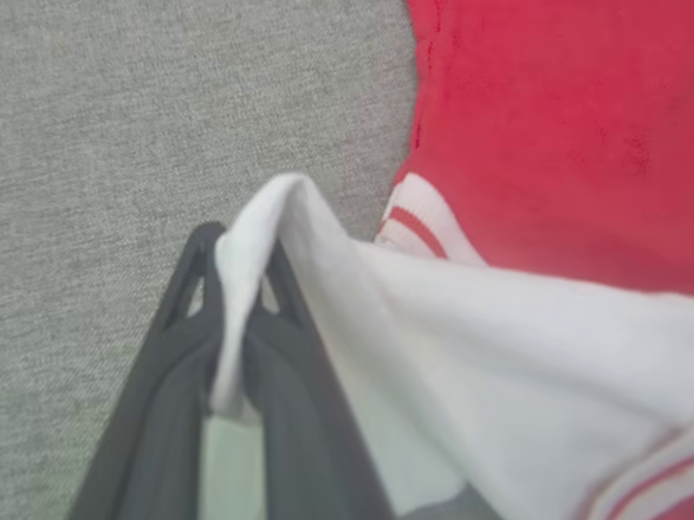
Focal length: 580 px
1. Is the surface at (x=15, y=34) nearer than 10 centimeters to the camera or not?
nope
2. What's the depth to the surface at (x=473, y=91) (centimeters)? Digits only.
17.0
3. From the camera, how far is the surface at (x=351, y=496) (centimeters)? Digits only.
6.1
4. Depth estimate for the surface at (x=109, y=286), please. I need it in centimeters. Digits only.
13.9
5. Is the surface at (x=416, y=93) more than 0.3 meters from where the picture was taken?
nope
